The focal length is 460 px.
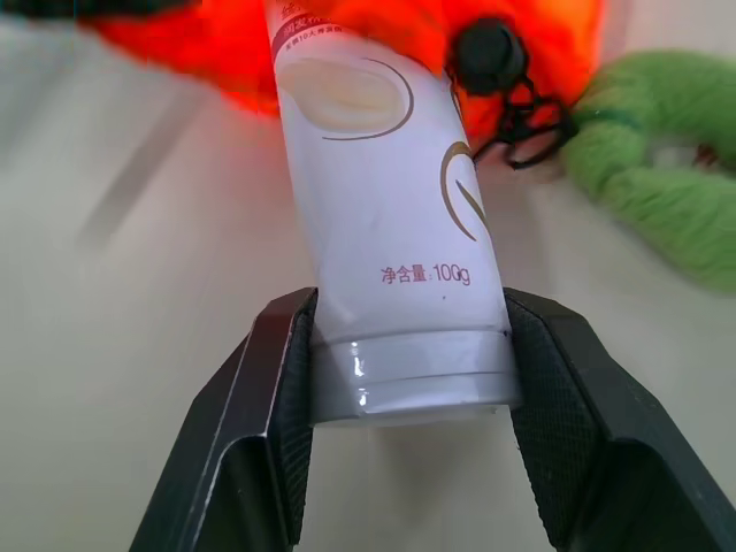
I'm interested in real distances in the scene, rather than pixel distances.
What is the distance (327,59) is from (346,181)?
35 millimetres

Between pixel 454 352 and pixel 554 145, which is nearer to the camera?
pixel 454 352

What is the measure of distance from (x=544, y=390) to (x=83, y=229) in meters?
0.16

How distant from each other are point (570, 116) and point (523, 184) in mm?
23

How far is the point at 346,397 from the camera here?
75mm

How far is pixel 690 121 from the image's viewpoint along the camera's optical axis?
128 mm

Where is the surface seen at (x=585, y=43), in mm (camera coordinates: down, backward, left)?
(-65, -126, -62)

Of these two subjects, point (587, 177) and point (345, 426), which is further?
point (587, 177)

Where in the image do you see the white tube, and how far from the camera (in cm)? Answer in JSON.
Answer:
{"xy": [385, 219], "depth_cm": 9.0}

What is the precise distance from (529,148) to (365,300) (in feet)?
0.27

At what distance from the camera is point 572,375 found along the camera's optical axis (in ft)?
0.22

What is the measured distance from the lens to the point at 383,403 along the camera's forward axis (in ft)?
0.24

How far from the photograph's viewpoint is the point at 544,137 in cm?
13.5

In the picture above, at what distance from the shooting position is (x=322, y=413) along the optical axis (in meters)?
0.08

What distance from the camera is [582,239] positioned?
12.2cm

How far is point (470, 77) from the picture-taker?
0.11 m

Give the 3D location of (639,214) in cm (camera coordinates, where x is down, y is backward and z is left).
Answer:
(-1.6, -11.8, -7.2)

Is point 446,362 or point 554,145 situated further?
point 554,145
